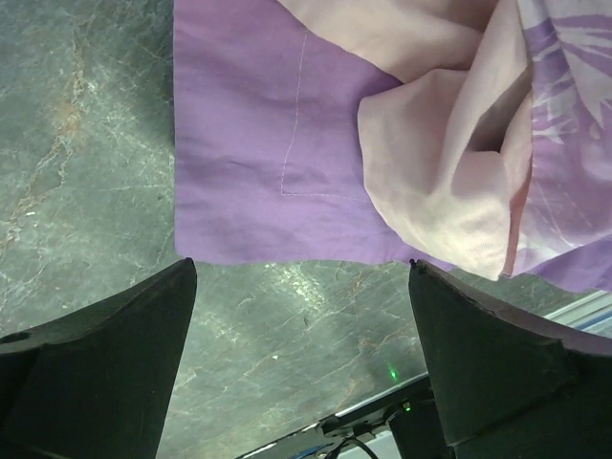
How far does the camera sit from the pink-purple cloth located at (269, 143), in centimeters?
roughly 16.7 cm
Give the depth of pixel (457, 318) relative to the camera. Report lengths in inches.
roughly 4.1 in
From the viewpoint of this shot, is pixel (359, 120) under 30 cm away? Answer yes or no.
yes
